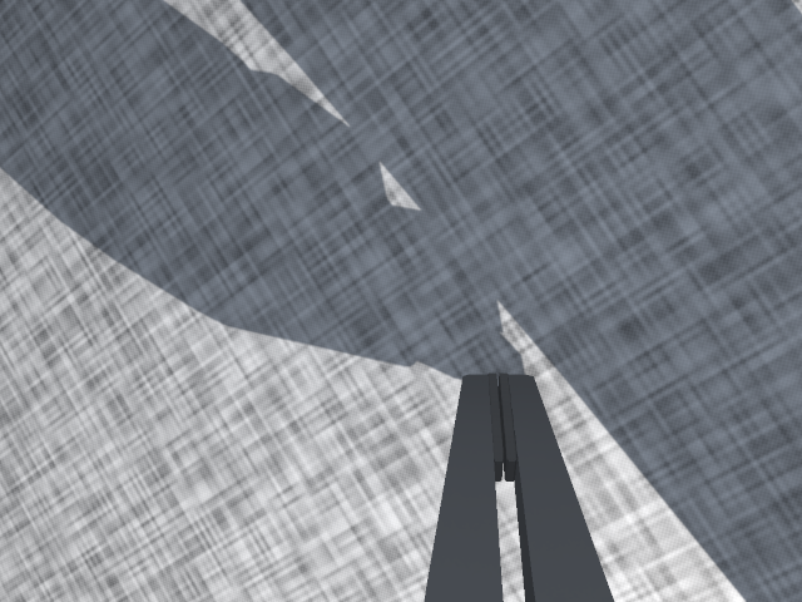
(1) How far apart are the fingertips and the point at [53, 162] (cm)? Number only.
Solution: 16.8
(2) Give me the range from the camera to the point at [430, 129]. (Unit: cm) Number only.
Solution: 13.6
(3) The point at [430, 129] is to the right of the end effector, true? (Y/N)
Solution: N
